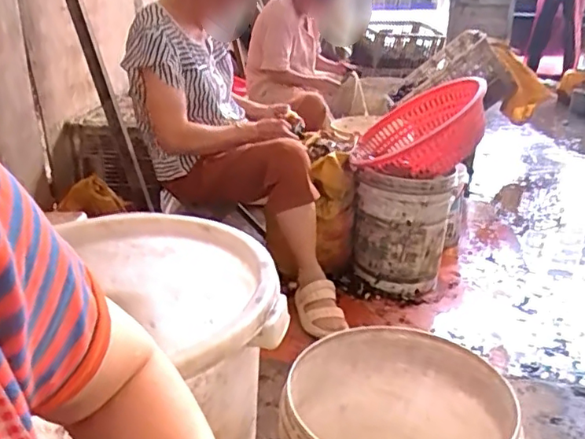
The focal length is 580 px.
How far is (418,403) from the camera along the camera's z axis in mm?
971

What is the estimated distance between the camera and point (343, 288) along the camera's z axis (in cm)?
175.3

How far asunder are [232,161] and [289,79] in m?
1.291

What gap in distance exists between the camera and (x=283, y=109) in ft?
5.916

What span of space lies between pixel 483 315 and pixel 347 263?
16.96 inches

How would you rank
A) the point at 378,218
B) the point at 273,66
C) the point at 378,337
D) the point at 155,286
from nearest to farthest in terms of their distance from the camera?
the point at 378,337 → the point at 155,286 → the point at 378,218 → the point at 273,66

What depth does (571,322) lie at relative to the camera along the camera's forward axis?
159.5cm

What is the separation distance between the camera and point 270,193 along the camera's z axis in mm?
1534

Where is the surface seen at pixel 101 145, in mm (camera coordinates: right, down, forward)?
(-645, -251, 1972)

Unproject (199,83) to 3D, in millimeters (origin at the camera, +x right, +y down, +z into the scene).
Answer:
(-262, -384, 1641)

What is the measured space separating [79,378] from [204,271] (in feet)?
2.057

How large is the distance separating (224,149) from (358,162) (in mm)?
404

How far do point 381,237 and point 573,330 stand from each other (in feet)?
1.859

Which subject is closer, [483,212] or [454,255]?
[454,255]

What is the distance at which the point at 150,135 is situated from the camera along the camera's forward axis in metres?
1.719

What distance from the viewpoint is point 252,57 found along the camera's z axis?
276.2cm

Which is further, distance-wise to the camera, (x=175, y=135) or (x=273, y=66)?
(x=273, y=66)

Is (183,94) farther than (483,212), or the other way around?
(483,212)

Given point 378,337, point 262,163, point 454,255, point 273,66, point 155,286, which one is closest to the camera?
point 378,337

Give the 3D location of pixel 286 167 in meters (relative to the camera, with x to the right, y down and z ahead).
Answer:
(-0.015, -0.129, 1.438)

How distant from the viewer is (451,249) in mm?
2067

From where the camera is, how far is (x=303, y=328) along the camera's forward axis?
1552 millimetres

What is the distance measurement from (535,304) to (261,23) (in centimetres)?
169.6
